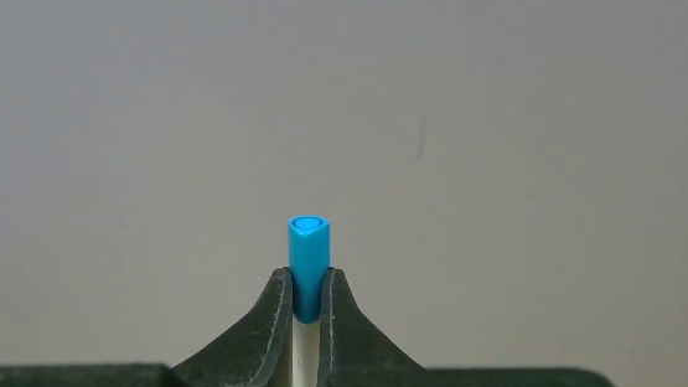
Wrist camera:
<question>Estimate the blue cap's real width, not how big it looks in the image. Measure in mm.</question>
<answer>approximately 10mm</answer>
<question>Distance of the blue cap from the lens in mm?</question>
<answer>approximately 133mm</answer>
